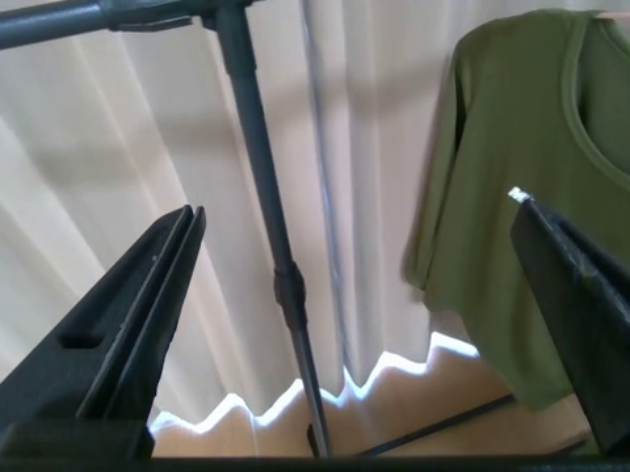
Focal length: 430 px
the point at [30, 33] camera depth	10.5 inches
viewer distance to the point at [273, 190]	14.9 inches
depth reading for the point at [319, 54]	19.4 inches
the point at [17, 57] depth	17.1 inches
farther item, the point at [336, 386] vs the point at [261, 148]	the point at [336, 386]
